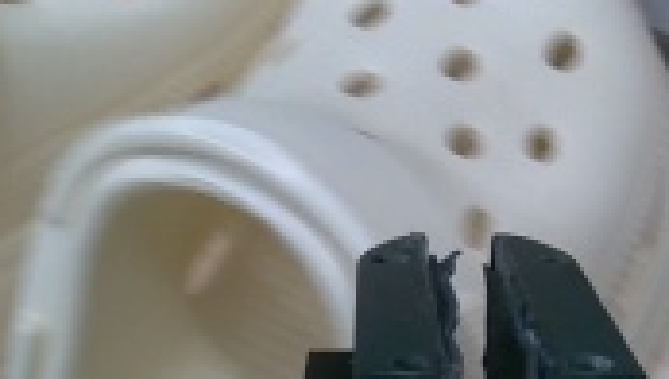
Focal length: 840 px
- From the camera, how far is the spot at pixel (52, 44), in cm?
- 20.5 cm.
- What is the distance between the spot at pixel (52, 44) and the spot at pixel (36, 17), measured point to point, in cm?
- 0.7 cm.
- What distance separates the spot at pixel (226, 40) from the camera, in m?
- 0.227 m.
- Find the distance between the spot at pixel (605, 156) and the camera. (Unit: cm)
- 16.5 cm.
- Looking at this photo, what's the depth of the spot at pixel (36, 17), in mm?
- 205 mm.
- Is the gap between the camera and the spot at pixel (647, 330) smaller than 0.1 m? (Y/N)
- N.
